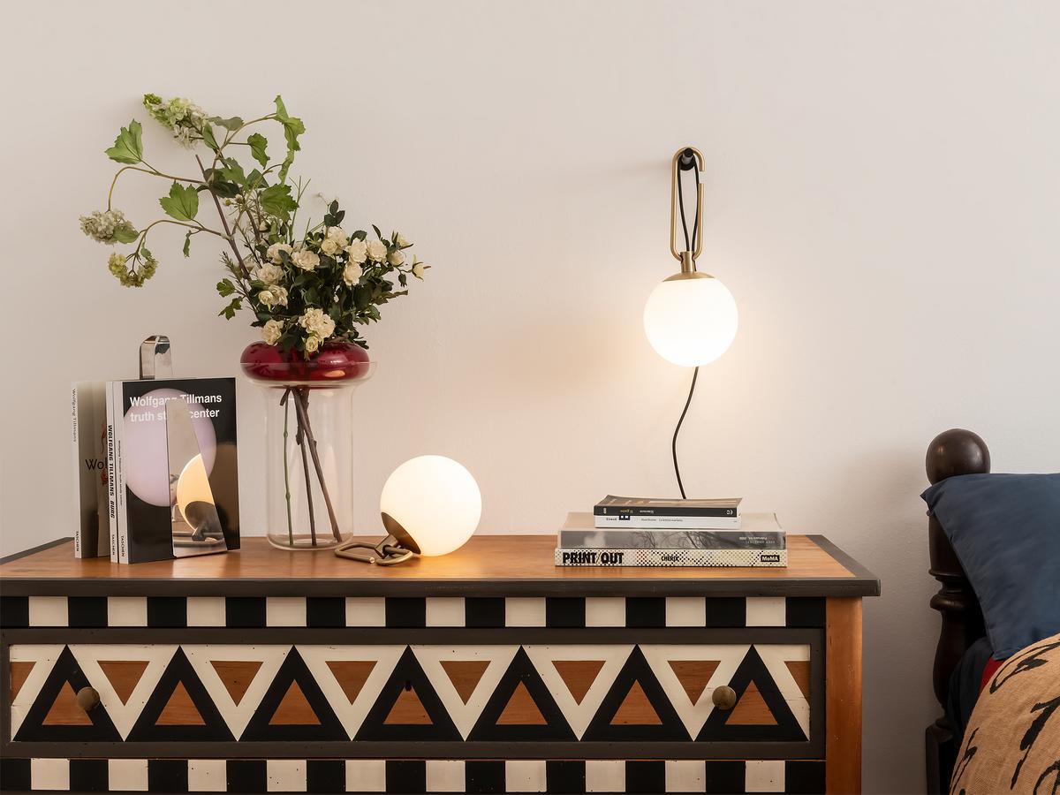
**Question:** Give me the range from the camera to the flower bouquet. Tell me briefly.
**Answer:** Somewhere near 1.72m.

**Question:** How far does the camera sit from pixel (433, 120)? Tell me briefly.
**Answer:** Around 1.94m.

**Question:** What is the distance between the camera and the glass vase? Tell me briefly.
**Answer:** Looks like 1.79m.

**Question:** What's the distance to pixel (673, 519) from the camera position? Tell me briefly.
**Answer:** Estimated at 1.69m.

